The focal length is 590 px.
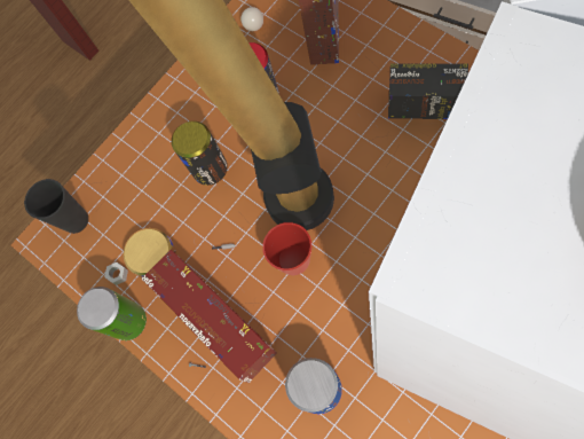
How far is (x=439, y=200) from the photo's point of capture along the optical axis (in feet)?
1.328

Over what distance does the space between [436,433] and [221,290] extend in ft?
1.343

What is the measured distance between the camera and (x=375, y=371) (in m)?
0.910

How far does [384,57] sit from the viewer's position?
1.103 m

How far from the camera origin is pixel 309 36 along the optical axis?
103.9 centimetres

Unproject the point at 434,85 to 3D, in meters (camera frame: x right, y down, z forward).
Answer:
(0.235, -0.220, 0.985)

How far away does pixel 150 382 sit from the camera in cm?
173.6

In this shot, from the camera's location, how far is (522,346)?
36.5 cm

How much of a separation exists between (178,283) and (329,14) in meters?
0.501

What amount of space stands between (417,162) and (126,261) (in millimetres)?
524

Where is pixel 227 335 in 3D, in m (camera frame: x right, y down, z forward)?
(-0.098, 0.176, 0.894)

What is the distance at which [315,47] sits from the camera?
42.09 inches

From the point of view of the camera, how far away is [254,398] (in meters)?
0.928

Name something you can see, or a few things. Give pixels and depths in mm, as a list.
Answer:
- nut (111, 272): 1026 mm
- cup (287, 248): 1000 mm
- can (146, 250): 1001 mm
